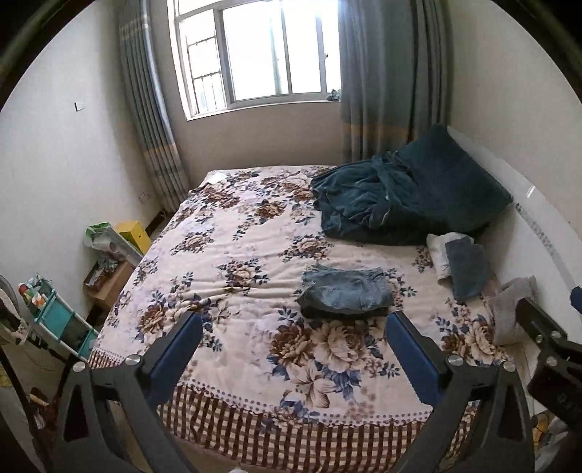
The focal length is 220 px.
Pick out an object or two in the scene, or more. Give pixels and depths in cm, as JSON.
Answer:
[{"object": "folded jeans", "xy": [346, 295], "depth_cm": 55.2}, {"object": "floral bed", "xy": [254, 254], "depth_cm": 75.7}]

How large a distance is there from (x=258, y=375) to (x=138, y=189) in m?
1.64

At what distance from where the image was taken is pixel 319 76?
3.591 ft

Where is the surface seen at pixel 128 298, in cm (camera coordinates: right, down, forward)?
(-61.5, 19.5, 65.1)

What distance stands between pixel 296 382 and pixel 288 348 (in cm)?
9.4

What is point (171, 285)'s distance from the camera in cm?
67.7

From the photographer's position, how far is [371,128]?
1.13 m

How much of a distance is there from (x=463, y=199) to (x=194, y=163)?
5.461 feet

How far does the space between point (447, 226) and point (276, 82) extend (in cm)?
128.5

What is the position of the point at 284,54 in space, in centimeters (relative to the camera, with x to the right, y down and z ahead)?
(-5.2, -119.3, 100.6)

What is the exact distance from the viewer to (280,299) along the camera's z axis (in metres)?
0.61

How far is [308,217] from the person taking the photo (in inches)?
34.94

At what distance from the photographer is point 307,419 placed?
1.201ft

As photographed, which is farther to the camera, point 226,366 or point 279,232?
point 279,232

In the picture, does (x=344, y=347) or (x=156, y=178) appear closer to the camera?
(x=344, y=347)

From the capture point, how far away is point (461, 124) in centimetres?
83.8

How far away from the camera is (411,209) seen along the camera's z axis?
69.3 centimetres

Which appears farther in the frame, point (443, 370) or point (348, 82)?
point (348, 82)
